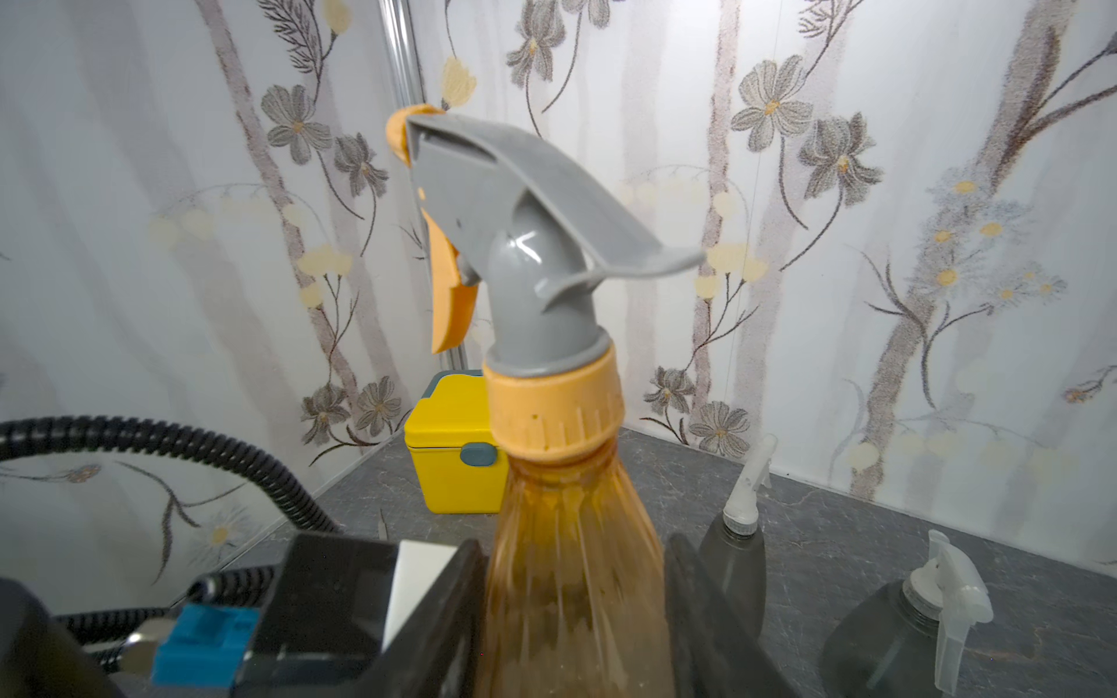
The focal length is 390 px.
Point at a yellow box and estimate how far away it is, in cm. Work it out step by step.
Position in the image: (459, 461)
Edges: (434, 376), (474, 512)
Size in the image = √((474 - 434)² + (512 - 376)²) = 142 px
True size ≈ 20.9 cm
Depth = focal length · true size / size in the image = 390 · 20.9 / 142 = 57.4 cm
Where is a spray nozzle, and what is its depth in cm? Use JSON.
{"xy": [948, 585], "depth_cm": 29.0}
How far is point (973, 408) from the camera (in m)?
0.501
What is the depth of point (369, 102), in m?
0.673
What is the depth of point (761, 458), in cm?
38.9
